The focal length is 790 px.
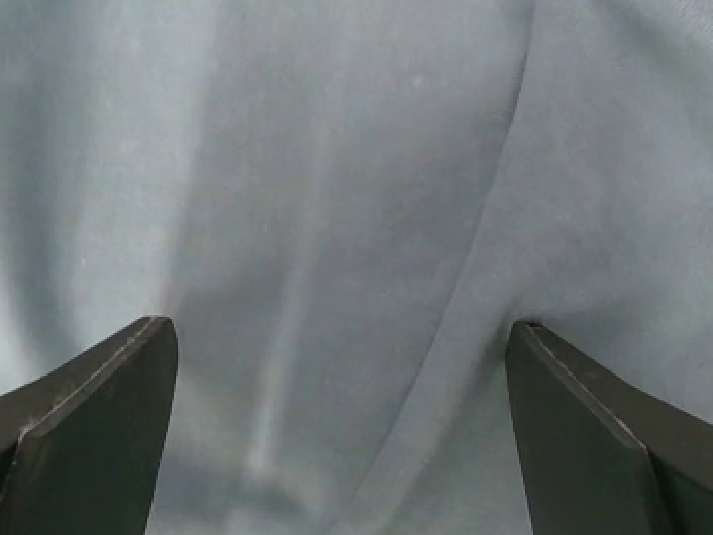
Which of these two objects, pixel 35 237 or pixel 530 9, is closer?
pixel 530 9

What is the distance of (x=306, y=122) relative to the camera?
14.6 cm

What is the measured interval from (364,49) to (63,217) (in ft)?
0.231

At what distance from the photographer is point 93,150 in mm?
158

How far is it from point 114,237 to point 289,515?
0.220 feet

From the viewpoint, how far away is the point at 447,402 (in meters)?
0.152

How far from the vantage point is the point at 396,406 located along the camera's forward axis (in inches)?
6.07

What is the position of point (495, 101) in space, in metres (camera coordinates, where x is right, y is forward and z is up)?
(0.025, 0.140, 0.029)

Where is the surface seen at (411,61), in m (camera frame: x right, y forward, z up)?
(0.010, 0.140, 0.037)

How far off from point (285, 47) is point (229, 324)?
5.4cm

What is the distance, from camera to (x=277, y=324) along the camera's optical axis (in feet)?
0.507

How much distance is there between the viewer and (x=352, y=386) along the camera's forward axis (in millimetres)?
154

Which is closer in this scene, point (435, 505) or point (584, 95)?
point (584, 95)

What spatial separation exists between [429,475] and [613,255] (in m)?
0.056

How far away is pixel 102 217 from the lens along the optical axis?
159 mm

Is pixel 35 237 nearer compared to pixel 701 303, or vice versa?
pixel 701 303

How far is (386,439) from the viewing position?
0.156m

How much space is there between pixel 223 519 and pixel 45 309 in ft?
0.187

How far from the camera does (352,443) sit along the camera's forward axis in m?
0.157

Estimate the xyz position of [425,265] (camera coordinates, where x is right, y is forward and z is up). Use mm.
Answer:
(13, 148, 0)

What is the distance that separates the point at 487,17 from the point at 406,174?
31 mm
